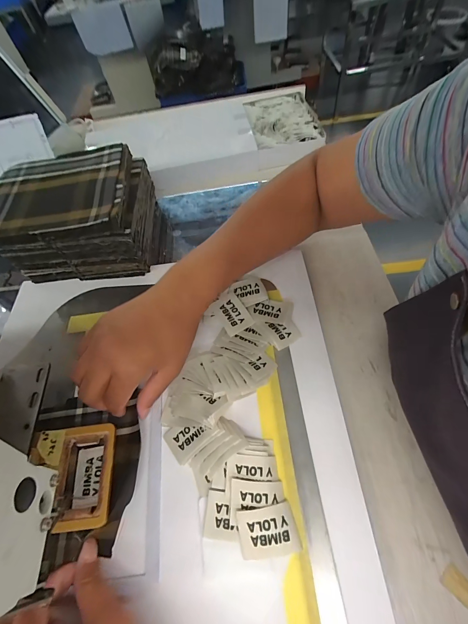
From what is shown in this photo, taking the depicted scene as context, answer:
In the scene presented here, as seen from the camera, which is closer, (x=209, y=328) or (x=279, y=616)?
(x=279, y=616)

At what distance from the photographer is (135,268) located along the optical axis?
37.8 centimetres

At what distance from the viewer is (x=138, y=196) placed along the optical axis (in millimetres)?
366

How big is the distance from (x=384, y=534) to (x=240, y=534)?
0.121 m

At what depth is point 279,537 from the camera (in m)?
0.226

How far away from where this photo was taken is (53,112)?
529 millimetres

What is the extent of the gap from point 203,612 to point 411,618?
155 mm

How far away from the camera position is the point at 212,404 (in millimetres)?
275

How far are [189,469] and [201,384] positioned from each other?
0.075 m

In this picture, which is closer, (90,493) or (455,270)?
(455,270)

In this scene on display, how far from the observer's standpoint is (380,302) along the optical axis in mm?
348

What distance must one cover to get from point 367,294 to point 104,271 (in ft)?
1.115

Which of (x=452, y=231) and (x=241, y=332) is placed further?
(x=241, y=332)

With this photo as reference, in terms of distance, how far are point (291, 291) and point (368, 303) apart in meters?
0.096

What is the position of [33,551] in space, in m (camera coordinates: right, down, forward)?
(-0.121, 0.144, 0.172)

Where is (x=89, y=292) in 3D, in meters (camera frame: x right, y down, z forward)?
(-0.193, -0.026, 0.384)

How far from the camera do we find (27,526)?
0.565 feet

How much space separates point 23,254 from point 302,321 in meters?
0.345

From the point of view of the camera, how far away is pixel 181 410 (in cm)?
27.8

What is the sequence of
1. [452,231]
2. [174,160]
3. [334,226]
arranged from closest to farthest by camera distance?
[452,231] < [334,226] < [174,160]

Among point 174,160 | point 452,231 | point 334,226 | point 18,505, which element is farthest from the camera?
point 174,160

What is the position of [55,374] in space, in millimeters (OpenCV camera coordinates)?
(-208, 73, 334)

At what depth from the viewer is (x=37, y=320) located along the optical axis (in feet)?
1.252
